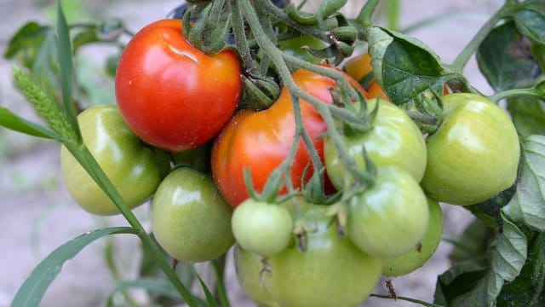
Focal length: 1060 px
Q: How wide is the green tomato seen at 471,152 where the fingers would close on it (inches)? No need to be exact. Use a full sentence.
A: The breadth of the green tomato seen at 471,152 is about 2in.
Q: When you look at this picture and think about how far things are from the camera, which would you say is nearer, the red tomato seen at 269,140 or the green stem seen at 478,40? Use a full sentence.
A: Weighing the red tomato seen at 269,140 against the green stem seen at 478,40 for camera distance, the nearer is the red tomato.
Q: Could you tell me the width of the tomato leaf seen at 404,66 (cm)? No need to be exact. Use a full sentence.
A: The width of the tomato leaf seen at 404,66 is 3cm.
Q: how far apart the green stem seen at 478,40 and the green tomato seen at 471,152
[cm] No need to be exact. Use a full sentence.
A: As the crow flies, the green stem seen at 478,40 to the green tomato seen at 471,152 is 16cm.
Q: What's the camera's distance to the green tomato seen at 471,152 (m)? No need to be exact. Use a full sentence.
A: The depth of the green tomato seen at 471,152 is 0.46m.
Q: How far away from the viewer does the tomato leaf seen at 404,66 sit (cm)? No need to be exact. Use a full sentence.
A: The tomato leaf seen at 404,66 appears at a camera distance of 51cm.
